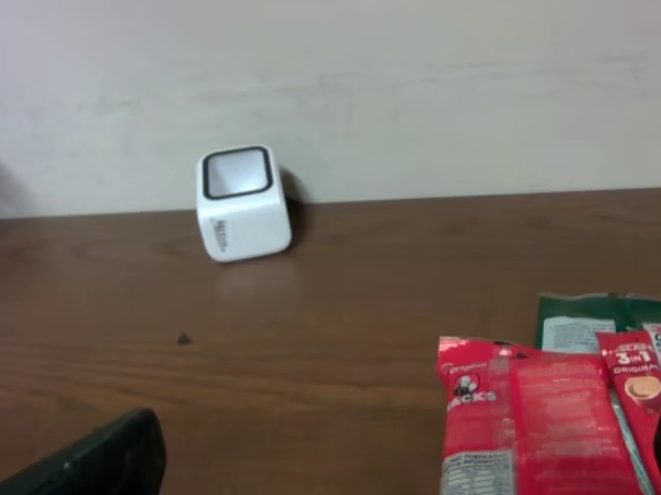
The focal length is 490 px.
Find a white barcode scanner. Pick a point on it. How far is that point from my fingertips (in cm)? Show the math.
Where the fingertips would meet: pixel (399, 448), depth ≈ 9.5 cm
White barcode scanner: pixel (243, 209), depth ≈ 48.2 cm
Ahead = object depth - fingertip depth = 48.2 - 9.5 = 38.7 cm
Right of the fingertips ≈ -15.5 cm
Down from the fingertips ≈ -9.3 cm
Straight-line distance = √(ahead² + right² + down²) = √(38.7² + (-15.5)² + (-9.3)²) = 42.7 cm
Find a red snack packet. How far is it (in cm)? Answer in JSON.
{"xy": [631, 355], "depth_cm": 28.1}
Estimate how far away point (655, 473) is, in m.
0.225
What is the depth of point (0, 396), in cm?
36.8
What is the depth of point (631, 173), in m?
0.572
